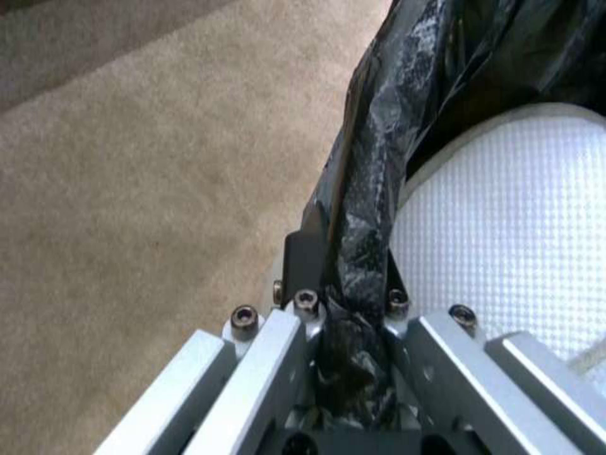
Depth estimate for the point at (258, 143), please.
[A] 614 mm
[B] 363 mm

A

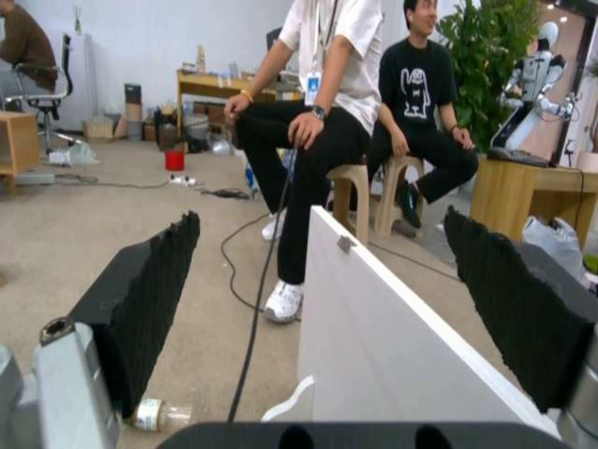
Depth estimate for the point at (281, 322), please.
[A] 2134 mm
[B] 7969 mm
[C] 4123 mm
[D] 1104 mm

D

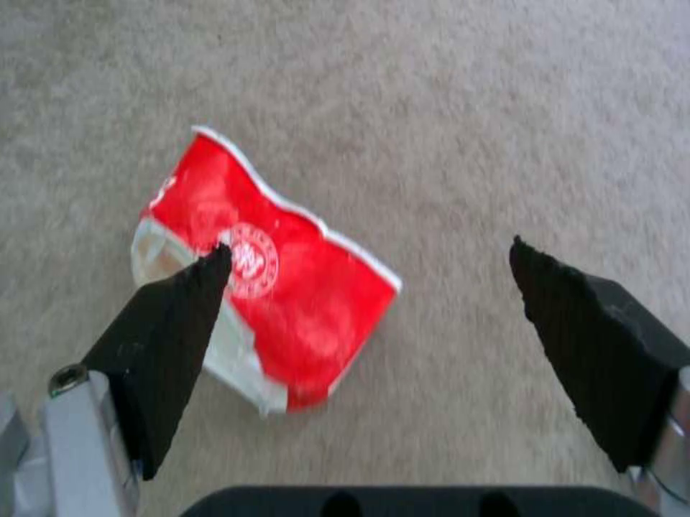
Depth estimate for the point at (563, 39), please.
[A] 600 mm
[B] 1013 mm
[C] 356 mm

C

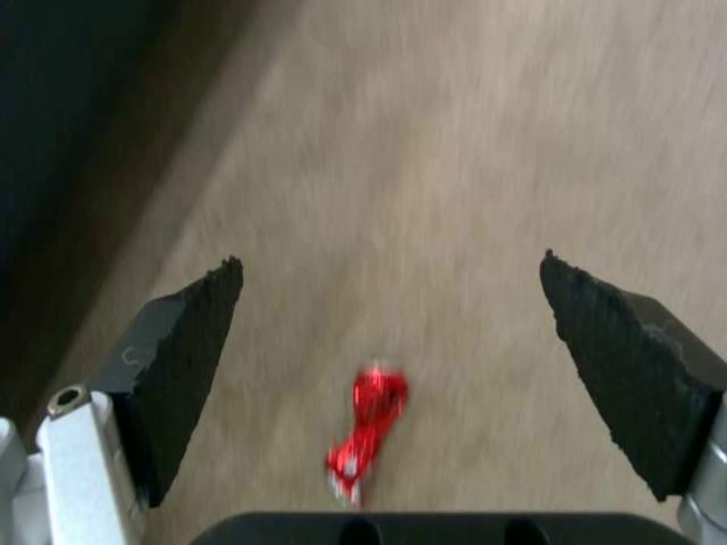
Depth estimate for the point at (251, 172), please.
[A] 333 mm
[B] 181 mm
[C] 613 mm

C

